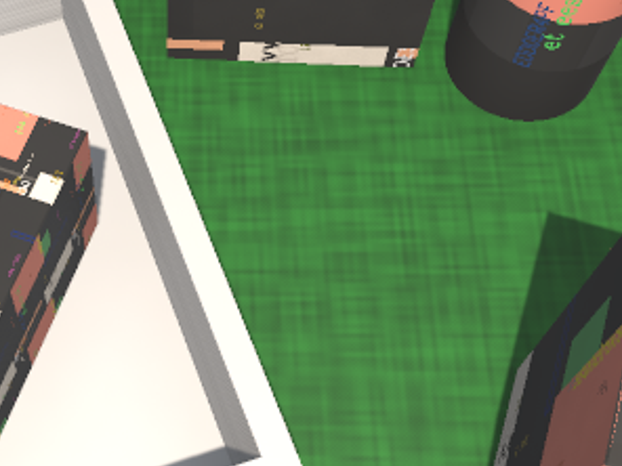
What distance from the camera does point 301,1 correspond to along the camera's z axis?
53.8cm

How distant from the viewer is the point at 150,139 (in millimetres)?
459

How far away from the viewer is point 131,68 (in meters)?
0.475

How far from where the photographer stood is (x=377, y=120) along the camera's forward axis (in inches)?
22.35

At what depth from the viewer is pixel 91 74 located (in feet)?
1.751

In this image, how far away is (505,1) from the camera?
0.518 metres

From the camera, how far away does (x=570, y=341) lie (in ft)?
1.390

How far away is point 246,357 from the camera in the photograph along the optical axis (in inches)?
16.41

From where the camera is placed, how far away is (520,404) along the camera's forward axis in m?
0.477
